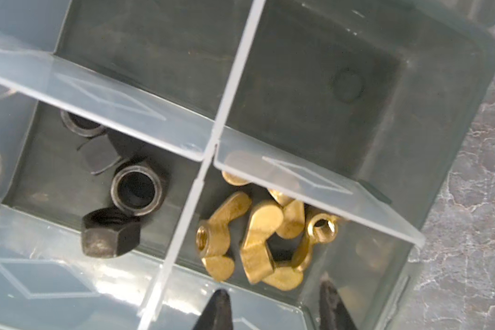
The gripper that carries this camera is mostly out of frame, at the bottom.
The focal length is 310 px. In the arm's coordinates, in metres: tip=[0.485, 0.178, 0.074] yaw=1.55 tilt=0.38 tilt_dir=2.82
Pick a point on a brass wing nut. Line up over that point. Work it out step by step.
Brass wing nut: pixel (213, 231)
Going straight down, the gripper lands at: (266, 245)
Offset right in the picture: about -0.023 m
Offset up in the picture: about 0.006 m
Picture right, in the arm's axes = (cos(yaw), sin(yaw)) = (cos(1.55), sin(1.55)) = (0.021, 1.000)
Picture up, in the arm's axes = (-sin(yaw), cos(yaw)) = (-1.000, 0.021)
Move = offset right * picture right + offset up * picture up = -0.023 * (0.021, 1.000) + 0.006 * (-1.000, 0.021) = (-0.006, -0.023) m
New position = tip + move = (0.485, 0.178) + (-0.006, -0.023) = (0.479, 0.155) m
Distance to move = sqrt((-0.006)^2 + (-0.023)^2) = 0.024 m
Lined up to begin with (within 0.02 m)? 0.024 >= 0.02, so no
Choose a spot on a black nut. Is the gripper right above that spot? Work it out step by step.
Black nut: pixel (110, 229)
Going straight down, the gripper lands at: (266, 245)
Offset right in the picture: about -0.062 m
Offset up in the picture: about 0.012 m
Picture right, in the arm's axes = (cos(yaw), sin(yaw)) = (cos(1.55), sin(1.55)) = (0.021, 1.000)
Picture up, in the arm's axes = (-sin(yaw), cos(yaw)) = (-1.000, 0.021)
Move = offset right * picture right + offset up * picture up = -0.062 * (0.021, 1.000) + 0.012 * (-1.000, 0.021) = (-0.013, -0.062) m
New position = tip + move = (0.485, 0.178) + (-0.013, -0.062) = (0.472, 0.116) m
Distance to move = sqrt((-0.013)^2 + (-0.062)^2) = 0.063 m
Lined up (within 0.02 m)? 0.063 >= 0.02, so no
